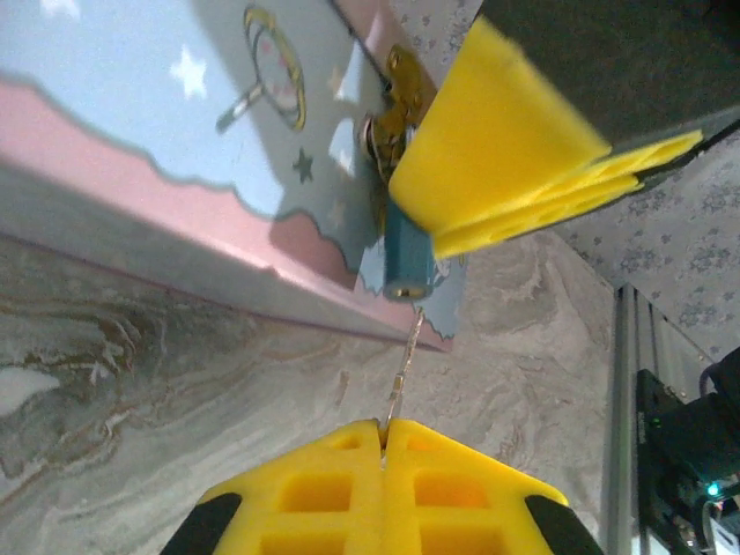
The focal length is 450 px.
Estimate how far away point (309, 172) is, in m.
0.09
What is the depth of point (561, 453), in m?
0.33
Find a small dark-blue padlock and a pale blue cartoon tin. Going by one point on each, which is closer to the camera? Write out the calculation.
Small dark-blue padlock: pixel (407, 258), depth ≈ 9.4 cm
Pale blue cartoon tin: pixel (175, 116), depth ≈ 6.6 cm
Comparison: 6.6 < 9.4
Closer: pale blue cartoon tin
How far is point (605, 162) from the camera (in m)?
0.08
